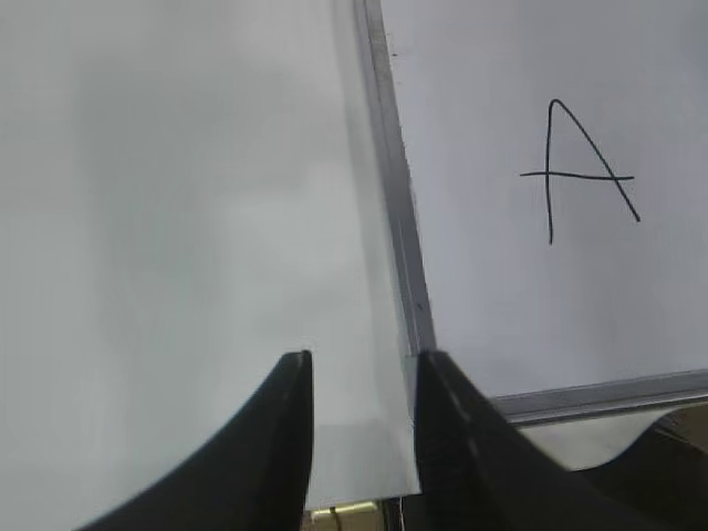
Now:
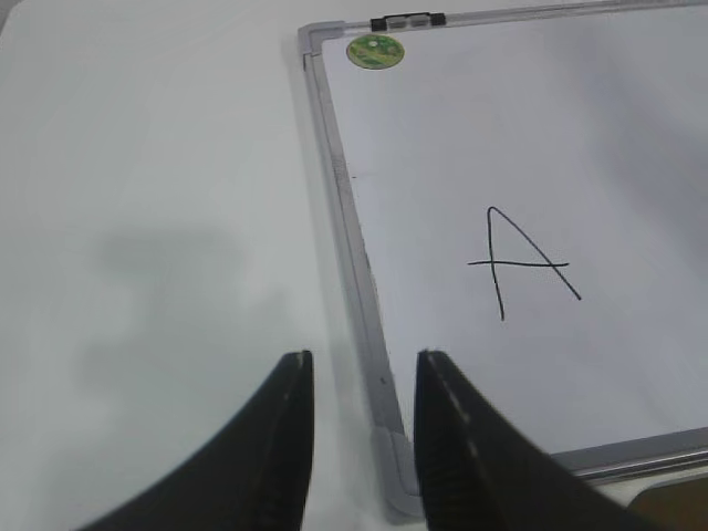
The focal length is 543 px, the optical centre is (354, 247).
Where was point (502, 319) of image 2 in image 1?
[550, 242]
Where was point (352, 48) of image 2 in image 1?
out of view
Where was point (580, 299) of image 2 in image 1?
[638, 220]
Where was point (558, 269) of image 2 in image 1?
[620, 183]
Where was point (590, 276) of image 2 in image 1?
[654, 191]
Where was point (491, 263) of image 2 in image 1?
[546, 175]
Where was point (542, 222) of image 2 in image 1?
[612, 121]
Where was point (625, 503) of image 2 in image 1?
[640, 430]
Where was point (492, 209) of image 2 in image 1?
[556, 103]
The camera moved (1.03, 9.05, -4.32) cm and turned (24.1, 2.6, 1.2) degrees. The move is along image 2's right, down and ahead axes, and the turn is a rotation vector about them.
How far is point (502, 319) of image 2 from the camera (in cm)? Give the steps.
In image 1: (550, 242)
Lens distortion: small
Corrected for the turn = (550, 242) rotated by (-24.1, -2.6, -1.2) degrees = (541, 478)
Shift in y = 478 - 319 = 159 px
Pixels from centre = 478 - 247 = 231 px
Depth = (focal length * move down - pixels from centre * move ahead) / shift = (543 * 9.05 - 231 * (-4.32)) / 159 = (4914.15 - (-997.92)) / 159 = 5912.07 / 159 = 37.2 cm
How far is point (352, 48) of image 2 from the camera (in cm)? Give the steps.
In image 1: out of view, so can't triangulate
Estimated depth ≈ 55.4 cm
